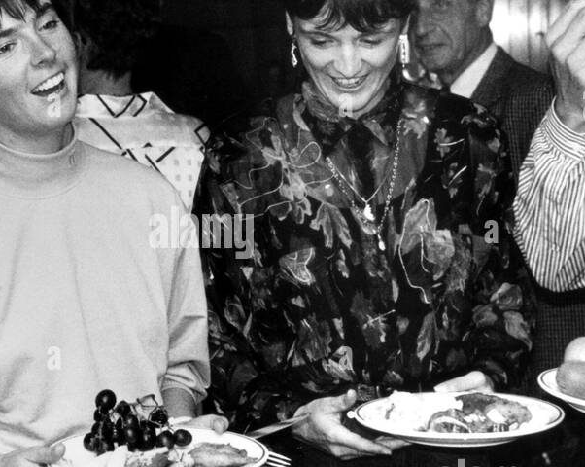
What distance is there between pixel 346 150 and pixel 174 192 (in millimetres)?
295

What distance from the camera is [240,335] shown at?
251cm

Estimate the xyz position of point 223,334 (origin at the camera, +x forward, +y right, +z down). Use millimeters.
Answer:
(2511, -115, 166)

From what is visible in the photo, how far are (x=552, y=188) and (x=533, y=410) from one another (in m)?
0.37

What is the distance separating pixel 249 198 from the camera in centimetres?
251

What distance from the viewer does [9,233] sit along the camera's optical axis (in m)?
2.38

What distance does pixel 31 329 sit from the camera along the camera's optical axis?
92.6 inches

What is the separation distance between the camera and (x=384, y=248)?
2506 mm

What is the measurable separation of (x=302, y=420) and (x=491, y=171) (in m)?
0.53

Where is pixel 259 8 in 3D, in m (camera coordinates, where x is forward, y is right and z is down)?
(2.52, -0.05, -0.37)

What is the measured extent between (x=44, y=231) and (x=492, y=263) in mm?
744

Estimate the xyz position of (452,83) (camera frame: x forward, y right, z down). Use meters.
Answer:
(2.67, 0.28, -0.26)

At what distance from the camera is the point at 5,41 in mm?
2343

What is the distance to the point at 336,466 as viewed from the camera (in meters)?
2.50

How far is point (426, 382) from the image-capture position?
2.51 metres

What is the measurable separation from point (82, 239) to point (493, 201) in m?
0.69

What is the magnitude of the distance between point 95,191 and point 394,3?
0.57 metres

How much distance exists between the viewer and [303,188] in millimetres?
2521
